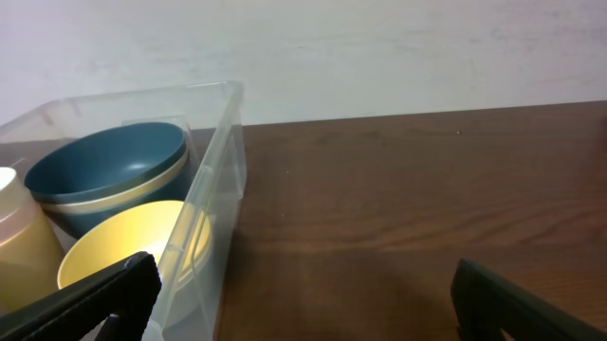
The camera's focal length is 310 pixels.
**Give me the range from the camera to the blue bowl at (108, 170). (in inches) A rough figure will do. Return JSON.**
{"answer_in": 16}

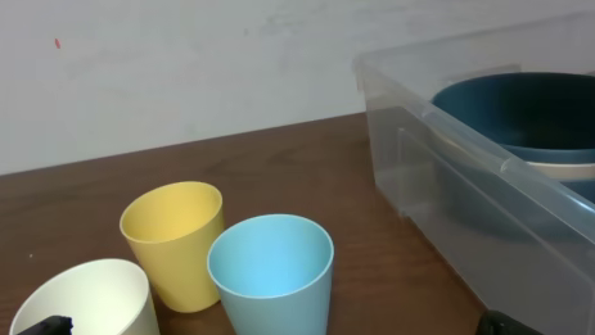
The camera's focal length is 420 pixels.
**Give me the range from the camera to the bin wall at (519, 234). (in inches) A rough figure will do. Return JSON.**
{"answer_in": 9}

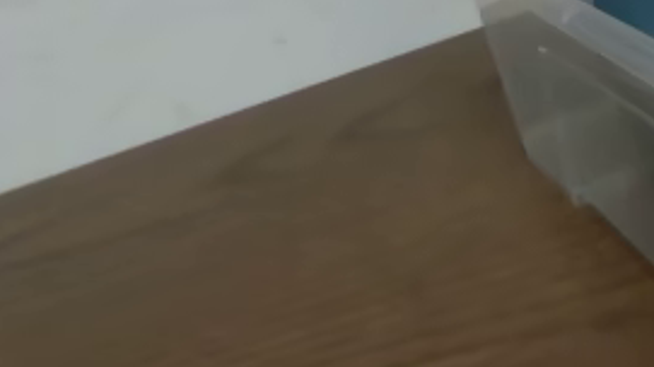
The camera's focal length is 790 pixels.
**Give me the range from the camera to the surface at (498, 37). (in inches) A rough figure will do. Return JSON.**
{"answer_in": 15}

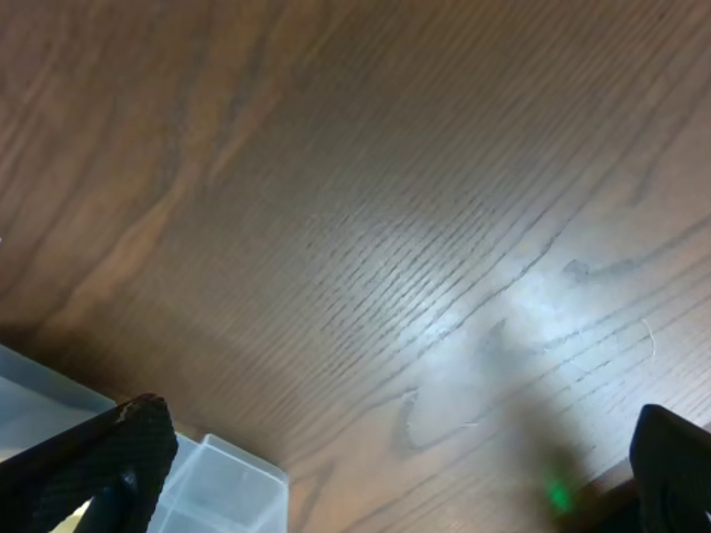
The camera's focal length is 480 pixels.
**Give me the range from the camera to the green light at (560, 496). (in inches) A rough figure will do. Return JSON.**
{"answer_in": 14}

